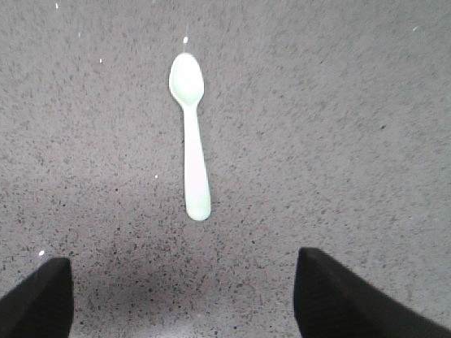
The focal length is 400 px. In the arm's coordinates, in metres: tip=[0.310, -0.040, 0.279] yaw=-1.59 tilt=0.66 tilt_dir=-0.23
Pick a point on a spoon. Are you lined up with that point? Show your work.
Spoon: at (186, 80)
Spot straight below the gripper: (134, 283)
Offset right in the picture ≈ 0.042 m
Offset up in the picture ≈ 0.181 m
Picture right, in the arm's axes = (cos(yaw), sin(yaw)) = (cos(-1.59), sin(-1.59)) = (-0.019, -1.000)
Picture up, in the arm's axes = (-sin(yaw), cos(yaw)) = (1.000, -0.019)
Move = offset right × picture right + offset up × picture up = 0.042 × (-0.019, -1.000) + 0.181 × (1.000, -0.019) = (0.180, -0.045) m
Target = tip + move = (0.310, -0.040) + (0.180, -0.045) = (0.490, -0.085) m
Length of the move = √(0.180² + (-0.045)²) = 0.186 m
Lined up (within 0.02 m)? 0.186 ≥ 0.02, so no
